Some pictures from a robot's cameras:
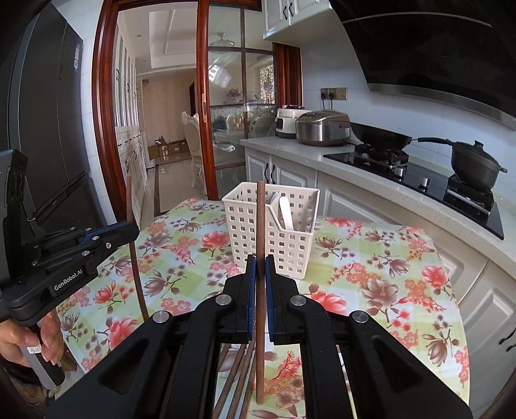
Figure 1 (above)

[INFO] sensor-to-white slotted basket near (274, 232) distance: 12 in.
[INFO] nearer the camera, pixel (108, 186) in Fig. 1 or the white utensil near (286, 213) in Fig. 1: The white utensil near (286, 213) in Fig. 1.
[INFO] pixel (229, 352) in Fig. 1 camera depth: 9 in.
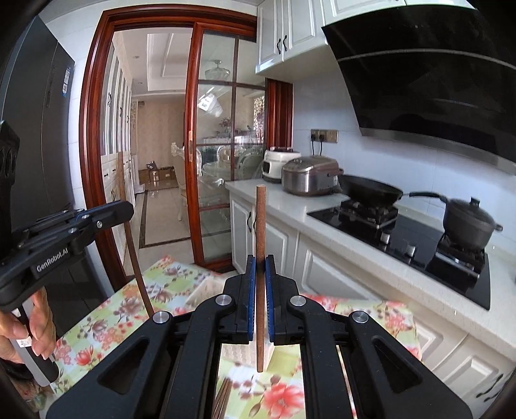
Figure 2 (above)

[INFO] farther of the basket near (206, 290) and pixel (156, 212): Pixel (156, 212).
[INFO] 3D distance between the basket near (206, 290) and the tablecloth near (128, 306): 11 in.
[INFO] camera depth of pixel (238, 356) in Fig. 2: 12 in.
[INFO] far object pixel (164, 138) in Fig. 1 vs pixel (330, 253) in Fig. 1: Pixel (164, 138) in Fig. 1.
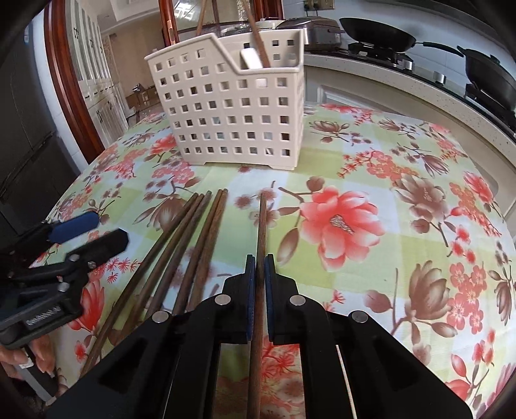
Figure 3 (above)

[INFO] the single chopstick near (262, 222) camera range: 6 in.
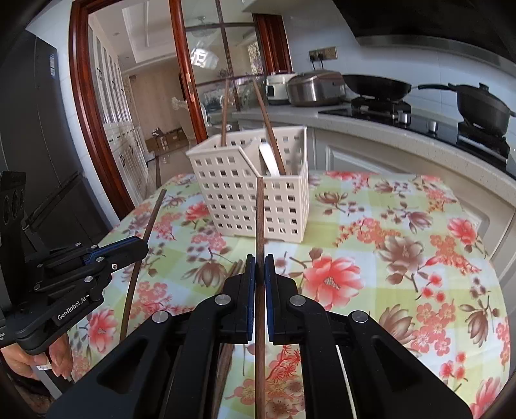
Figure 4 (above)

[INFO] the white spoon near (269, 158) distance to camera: 11 in.
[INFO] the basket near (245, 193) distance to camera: 10 in.
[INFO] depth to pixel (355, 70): 34 in.
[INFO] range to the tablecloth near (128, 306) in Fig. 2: 16 in.
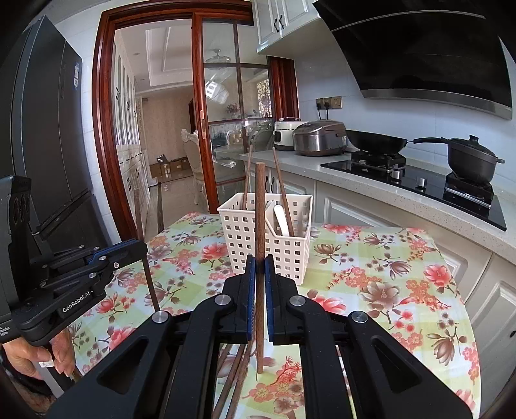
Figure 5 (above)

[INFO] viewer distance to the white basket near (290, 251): 13 in.
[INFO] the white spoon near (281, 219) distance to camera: 14 in.
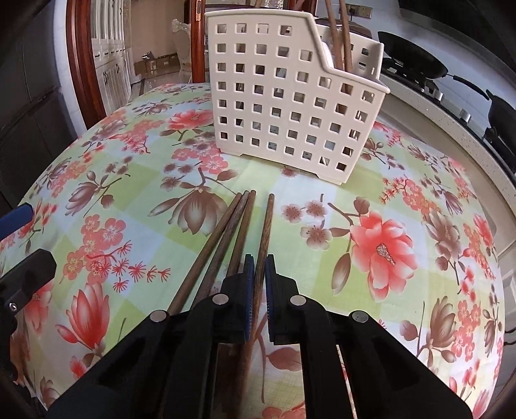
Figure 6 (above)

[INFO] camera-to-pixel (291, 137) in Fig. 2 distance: 63 in.
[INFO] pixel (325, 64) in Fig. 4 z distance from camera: 40 in.
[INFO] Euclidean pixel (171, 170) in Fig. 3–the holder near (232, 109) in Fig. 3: 5 in.
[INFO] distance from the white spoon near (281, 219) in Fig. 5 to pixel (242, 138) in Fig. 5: 55 in.
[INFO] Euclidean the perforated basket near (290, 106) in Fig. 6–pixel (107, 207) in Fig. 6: 8 in.
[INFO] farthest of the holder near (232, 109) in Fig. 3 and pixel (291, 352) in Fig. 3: The holder near (232, 109) in Fig. 3.
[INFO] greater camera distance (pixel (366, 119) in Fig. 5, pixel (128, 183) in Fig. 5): Pixel (128, 183) in Fig. 5.
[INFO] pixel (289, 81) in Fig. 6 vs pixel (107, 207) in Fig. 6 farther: Pixel (107, 207) in Fig. 6.
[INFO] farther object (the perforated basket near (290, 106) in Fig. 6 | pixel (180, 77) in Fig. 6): Pixel (180, 77) in Fig. 6.
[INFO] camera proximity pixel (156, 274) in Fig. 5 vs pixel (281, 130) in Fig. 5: Pixel (156, 274) in Fig. 5.
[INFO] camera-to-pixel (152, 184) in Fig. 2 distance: 191 in.
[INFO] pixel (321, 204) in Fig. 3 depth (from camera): 7 in.
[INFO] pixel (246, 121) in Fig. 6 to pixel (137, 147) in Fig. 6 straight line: 6 in.
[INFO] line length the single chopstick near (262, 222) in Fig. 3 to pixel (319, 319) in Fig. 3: 4 in.
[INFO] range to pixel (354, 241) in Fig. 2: 23 in.
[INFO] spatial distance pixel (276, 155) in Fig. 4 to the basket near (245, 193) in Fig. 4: 3 in.
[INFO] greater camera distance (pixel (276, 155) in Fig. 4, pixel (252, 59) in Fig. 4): Pixel (252, 59) in Fig. 4.
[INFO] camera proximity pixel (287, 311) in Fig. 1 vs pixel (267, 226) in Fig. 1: Pixel (287, 311) in Fig. 1.
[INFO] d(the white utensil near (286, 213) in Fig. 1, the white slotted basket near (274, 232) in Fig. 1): 2 in.
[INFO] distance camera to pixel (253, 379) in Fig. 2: 11 in.
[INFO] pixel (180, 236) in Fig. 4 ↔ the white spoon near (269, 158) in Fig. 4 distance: 8 in.
